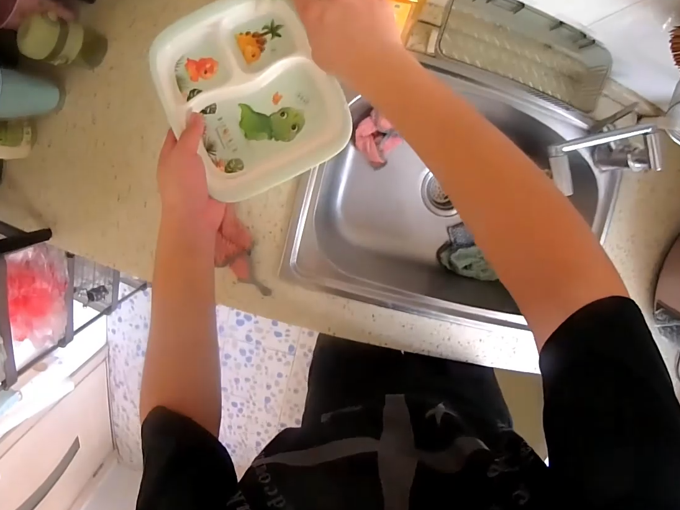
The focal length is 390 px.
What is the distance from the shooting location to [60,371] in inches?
42.63

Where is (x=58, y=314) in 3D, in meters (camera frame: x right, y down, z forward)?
(-0.731, 0.171, 0.796)

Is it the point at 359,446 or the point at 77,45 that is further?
the point at 77,45

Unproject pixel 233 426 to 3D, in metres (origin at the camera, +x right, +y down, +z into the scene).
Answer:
(-0.481, 0.802, 1.608)

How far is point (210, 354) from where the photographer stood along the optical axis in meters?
0.392

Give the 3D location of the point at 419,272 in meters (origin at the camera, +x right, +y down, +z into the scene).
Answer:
(0.168, 0.037, 0.798)

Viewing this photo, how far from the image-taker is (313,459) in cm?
31.7

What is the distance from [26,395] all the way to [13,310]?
16.78 inches

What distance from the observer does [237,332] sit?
153.8cm

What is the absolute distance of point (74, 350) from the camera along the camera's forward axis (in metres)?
1.196

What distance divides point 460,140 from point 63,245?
0.755 m

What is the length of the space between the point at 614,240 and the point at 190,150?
70.9 centimetres

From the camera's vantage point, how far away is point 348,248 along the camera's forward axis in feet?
2.426

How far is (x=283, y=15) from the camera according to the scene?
1.259 feet

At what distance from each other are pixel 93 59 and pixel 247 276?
510 mm

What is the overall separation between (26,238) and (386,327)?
73.7cm

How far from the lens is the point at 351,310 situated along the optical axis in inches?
25.22

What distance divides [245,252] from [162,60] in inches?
13.13

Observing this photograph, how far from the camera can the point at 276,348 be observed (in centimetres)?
153.6
